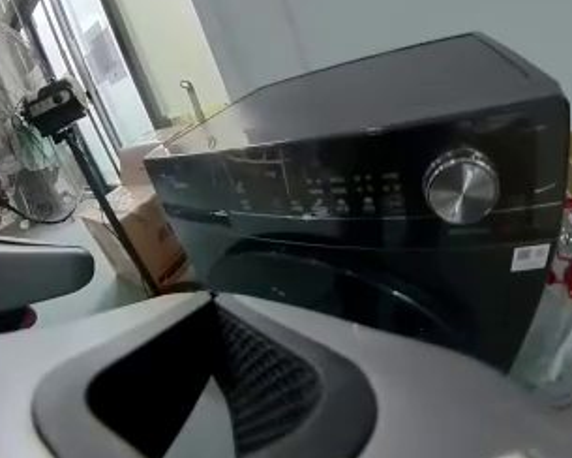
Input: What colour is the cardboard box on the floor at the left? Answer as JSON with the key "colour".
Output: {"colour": "brown"}
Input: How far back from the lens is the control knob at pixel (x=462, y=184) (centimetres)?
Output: 22.6
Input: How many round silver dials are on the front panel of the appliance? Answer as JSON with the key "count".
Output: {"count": 1}
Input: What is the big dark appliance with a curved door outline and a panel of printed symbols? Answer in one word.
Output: Washer
